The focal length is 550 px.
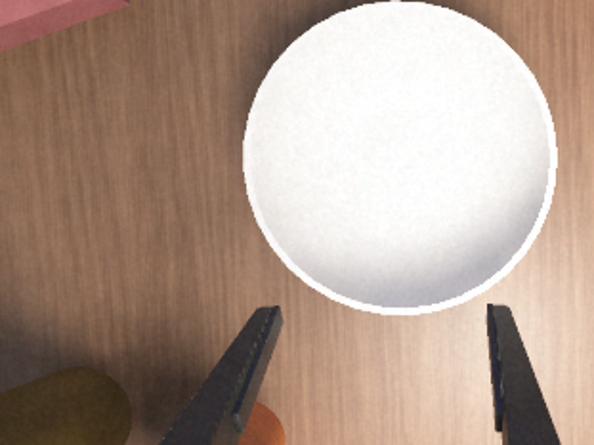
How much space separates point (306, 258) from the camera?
0.852 ft

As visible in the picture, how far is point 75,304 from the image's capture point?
0.33 metres

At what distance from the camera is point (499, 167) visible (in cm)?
25.6

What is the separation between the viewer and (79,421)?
0.935 feet

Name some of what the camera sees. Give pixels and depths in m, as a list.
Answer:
- bowl (400, 157): 0.277 m

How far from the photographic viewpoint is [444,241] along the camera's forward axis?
0.882 ft
